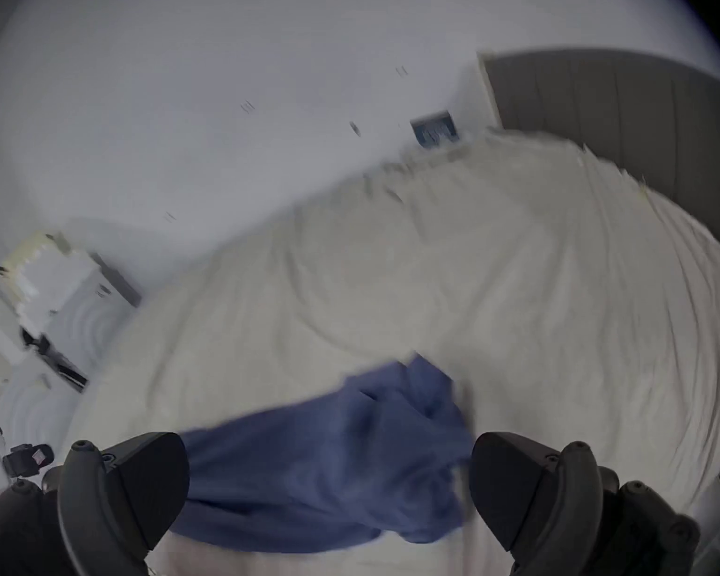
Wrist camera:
* **far object the surface at (365, 418) vs the surface at (139, 208):** The surface at (139, 208)
* **measured distance the surface at (102, 233) to the surface at (363, 255):** 159.7 centimeters
* **farther object (the surface at (167, 252) | the surface at (203, 160)):** The surface at (167, 252)
* **viewer distance to the surface at (363, 255):** 54.3 centimeters
* **the surface at (392, 197) depth value:** 72.5 centimeters
* **the surface at (102, 233) distance to camera:** 103.9 centimeters
